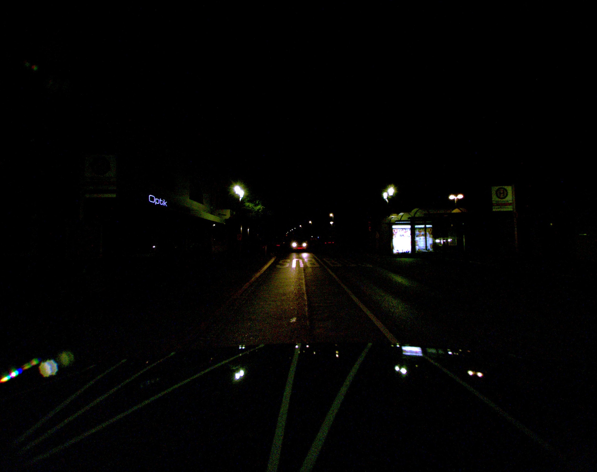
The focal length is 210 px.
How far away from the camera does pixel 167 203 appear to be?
413 inches

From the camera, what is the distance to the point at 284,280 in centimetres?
815

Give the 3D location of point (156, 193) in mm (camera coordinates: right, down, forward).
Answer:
(-7798, -2404, 11400)

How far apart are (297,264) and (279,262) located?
1893mm

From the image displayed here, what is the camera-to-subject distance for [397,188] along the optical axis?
43.2 metres

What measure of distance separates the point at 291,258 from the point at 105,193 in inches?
473

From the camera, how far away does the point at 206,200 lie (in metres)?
17.6

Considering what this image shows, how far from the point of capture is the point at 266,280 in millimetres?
8294

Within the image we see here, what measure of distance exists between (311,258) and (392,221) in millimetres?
6038

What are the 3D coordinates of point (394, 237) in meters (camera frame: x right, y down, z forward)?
(6.20, -0.05, 13.76)

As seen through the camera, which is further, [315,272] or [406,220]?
[406,220]

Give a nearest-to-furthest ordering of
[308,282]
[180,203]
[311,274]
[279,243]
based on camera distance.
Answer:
[308,282] < [311,274] < [180,203] < [279,243]

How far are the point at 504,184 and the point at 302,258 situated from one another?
2628 centimetres

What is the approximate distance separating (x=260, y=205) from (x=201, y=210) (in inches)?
182

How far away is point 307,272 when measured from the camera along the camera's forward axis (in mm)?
9818

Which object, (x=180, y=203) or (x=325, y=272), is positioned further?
(x=180, y=203)

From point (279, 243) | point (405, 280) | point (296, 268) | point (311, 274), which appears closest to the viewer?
point (405, 280)

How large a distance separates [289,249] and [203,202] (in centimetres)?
1210

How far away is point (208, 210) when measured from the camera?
18.0 m

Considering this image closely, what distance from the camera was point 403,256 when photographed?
45.0ft

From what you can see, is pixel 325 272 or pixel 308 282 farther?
pixel 325 272

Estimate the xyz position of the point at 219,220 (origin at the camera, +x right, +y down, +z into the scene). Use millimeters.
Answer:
(-6604, -1460, 17230)

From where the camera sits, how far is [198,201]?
55.5 feet
